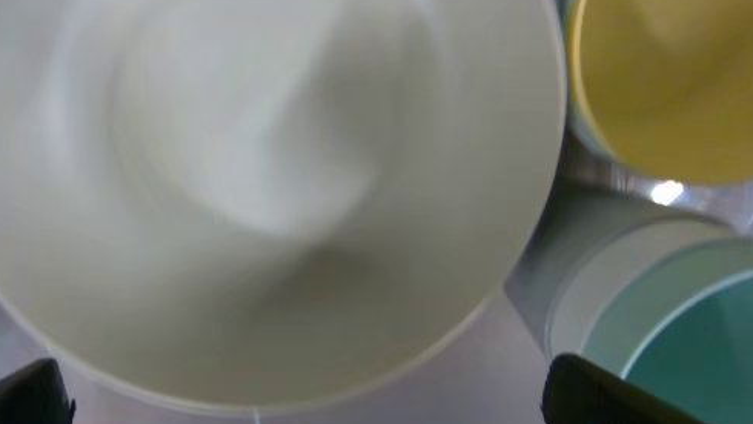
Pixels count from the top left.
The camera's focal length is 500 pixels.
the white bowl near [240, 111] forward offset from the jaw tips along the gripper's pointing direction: 0.13 m.
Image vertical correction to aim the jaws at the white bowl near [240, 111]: Up.
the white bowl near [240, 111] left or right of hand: Left.
